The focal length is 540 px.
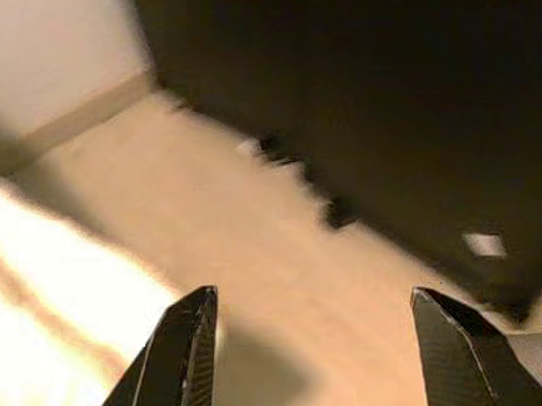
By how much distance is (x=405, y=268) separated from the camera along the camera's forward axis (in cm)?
88.7

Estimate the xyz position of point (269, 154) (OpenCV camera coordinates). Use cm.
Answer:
(-0.2, -8.9, 104.7)

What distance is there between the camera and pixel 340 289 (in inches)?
34.38

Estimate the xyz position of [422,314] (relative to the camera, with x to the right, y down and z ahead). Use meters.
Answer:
(0.031, 0.023, 0.109)

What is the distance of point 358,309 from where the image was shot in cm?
84.7

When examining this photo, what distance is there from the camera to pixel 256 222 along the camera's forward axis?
0.990 meters

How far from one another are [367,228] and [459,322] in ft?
2.827

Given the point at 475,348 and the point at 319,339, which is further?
the point at 319,339

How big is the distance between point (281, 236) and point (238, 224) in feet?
0.288

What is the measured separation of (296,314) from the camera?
0.853 m

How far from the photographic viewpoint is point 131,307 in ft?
1.238

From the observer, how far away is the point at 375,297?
2.815ft

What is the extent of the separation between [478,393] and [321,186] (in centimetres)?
88.5

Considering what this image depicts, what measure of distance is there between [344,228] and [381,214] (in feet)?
0.405

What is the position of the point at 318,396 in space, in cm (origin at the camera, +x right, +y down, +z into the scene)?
(6.8, 28.0, 77.0)

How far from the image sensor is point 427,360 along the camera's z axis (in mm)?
104

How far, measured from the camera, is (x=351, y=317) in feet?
2.756

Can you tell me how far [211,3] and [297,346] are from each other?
54.3cm

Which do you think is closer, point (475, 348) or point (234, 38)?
point (475, 348)

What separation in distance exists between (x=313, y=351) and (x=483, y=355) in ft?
2.491
